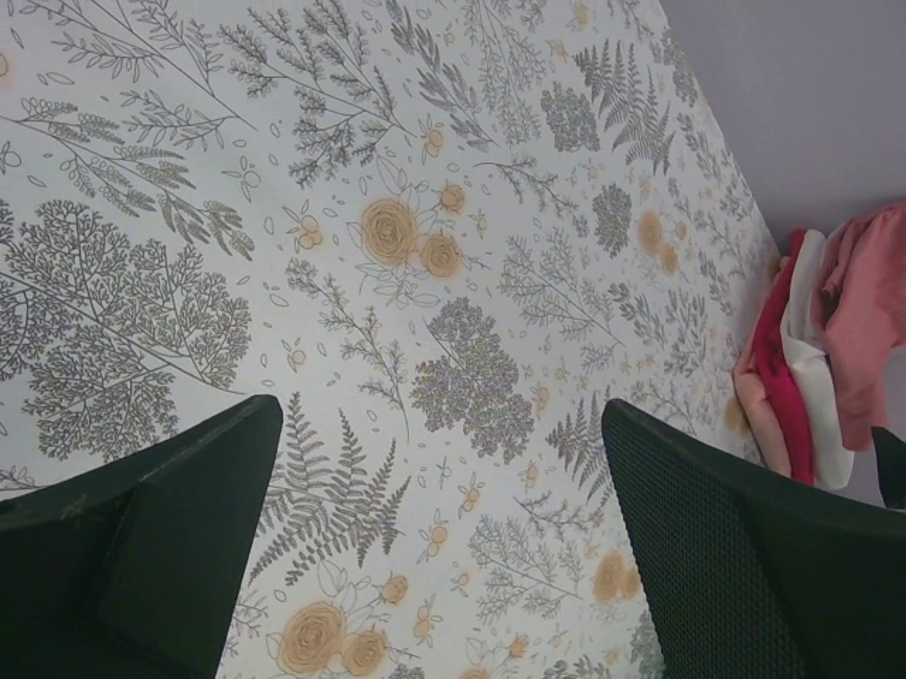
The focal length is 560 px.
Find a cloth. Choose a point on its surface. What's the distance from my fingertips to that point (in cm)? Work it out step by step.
Where the fingertips would meet: pixel (436, 412), depth ≈ 14.9 cm
Cloth: pixel (859, 286), depth ≈ 58.2 cm
Ahead = object depth - fingertip depth = 58.2 - 14.9 = 43.3 cm
Right of the fingertips ≈ 44.5 cm
Down from the fingertips ≈ -8.0 cm
Distance = √(ahead² + right² + down²) = √(43.3² + 44.5² + (-8.0)²) = 62.6 cm
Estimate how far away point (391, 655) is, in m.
0.345
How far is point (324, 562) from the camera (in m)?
0.313
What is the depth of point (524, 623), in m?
0.423
